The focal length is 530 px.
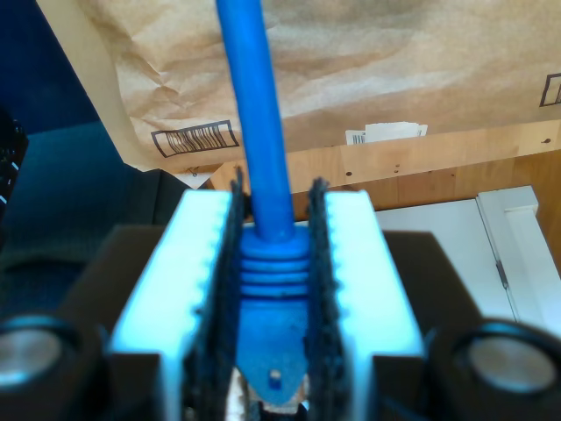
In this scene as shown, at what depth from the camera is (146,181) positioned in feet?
4.218

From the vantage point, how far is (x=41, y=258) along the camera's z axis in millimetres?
1111

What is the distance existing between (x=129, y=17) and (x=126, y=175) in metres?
0.807

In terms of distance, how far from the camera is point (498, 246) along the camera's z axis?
79.32 inches

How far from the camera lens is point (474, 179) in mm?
2115

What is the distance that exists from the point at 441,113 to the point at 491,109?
0.045 metres

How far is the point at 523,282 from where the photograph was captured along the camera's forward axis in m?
1.902

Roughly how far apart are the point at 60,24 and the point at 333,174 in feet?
1.268

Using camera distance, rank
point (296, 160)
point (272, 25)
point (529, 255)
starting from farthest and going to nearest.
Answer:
point (529, 255), point (296, 160), point (272, 25)

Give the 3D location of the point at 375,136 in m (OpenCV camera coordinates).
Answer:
(0.087, -0.071, 0.525)

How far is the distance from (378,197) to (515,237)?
1.760ft

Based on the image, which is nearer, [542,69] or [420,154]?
[542,69]

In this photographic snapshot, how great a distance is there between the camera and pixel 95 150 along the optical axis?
1268 millimetres

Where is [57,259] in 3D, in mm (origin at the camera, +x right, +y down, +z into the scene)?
(-476, 105, 1115)

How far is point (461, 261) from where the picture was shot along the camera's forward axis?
6.561ft

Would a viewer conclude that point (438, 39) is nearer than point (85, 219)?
Yes

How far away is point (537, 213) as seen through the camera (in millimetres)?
2107

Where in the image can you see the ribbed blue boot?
(273, 276)
